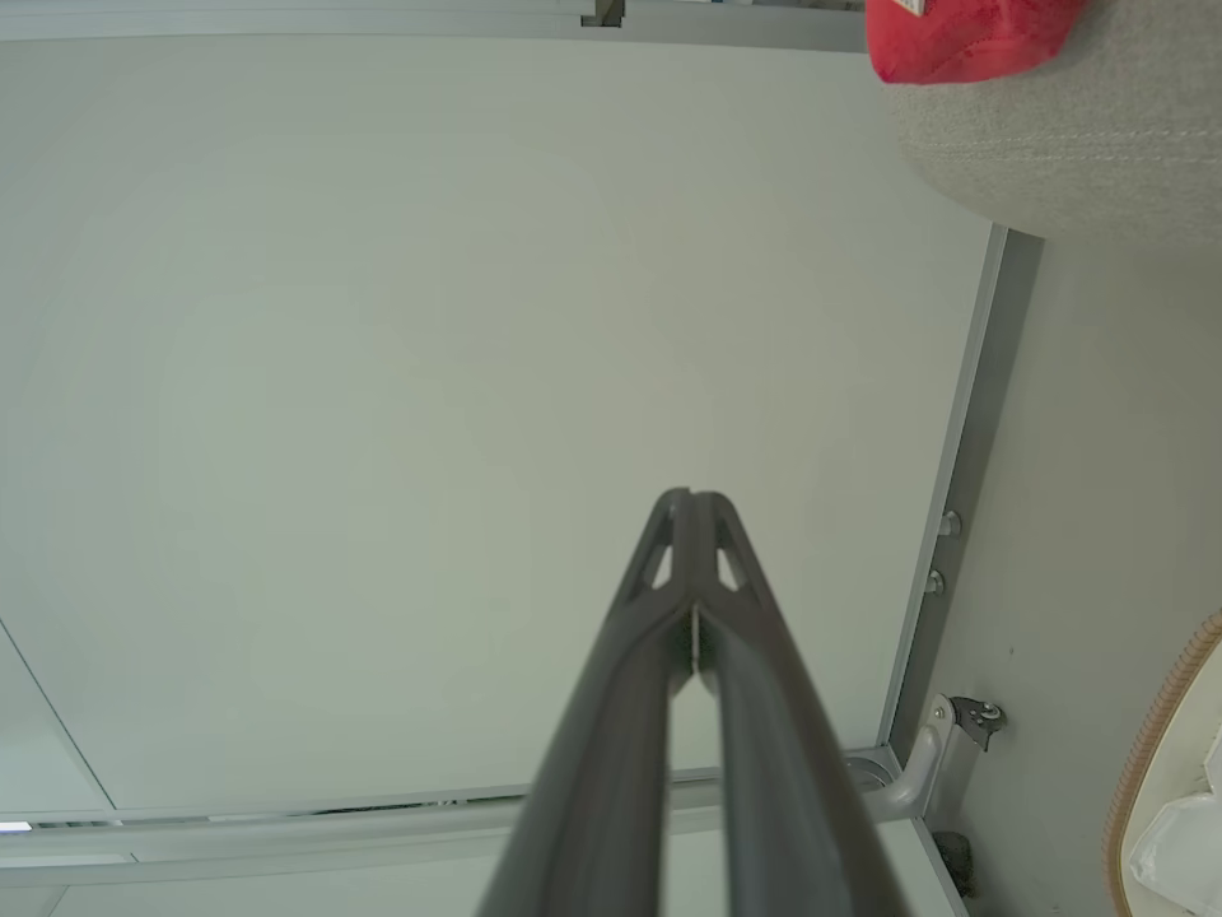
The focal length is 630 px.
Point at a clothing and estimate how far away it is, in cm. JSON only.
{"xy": [959, 38], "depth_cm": 19.1}
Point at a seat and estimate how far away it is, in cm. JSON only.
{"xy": [1195, 138], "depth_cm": 16.8}
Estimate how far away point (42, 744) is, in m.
0.867
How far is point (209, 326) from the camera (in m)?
0.621
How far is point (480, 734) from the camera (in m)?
0.947
